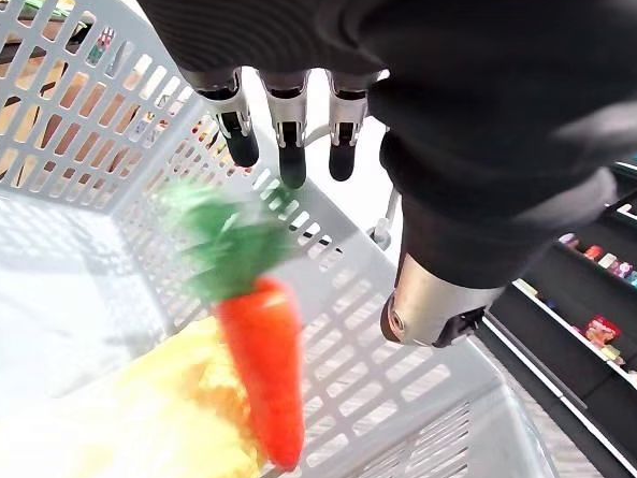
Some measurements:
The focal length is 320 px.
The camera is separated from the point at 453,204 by 0.077 metres.
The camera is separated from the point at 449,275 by 0.117 metres.
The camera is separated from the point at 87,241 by 0.305 metres.
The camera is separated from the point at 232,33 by 0.072 metres.
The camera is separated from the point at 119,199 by 0.343 metres.
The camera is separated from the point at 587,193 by 0.075 metres.
